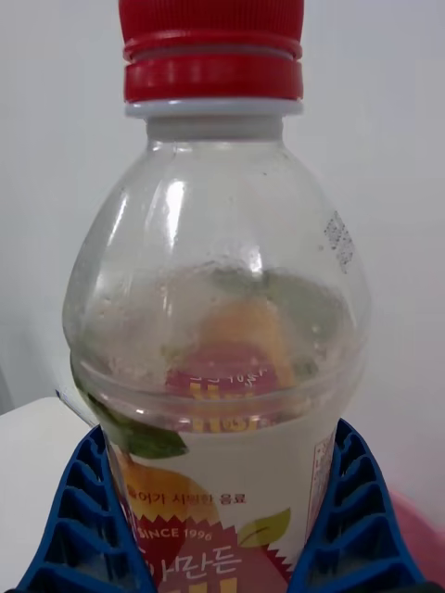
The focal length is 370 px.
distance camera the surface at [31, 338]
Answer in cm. Approximately 86cm.
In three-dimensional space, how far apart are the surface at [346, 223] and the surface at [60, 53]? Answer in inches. Approximately 17in.
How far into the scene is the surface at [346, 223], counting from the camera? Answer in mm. Approximately 253mm.
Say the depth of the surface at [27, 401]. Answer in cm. Approximately 107cm.
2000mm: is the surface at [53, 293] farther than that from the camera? Nope.
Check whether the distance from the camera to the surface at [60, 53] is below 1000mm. Yep.
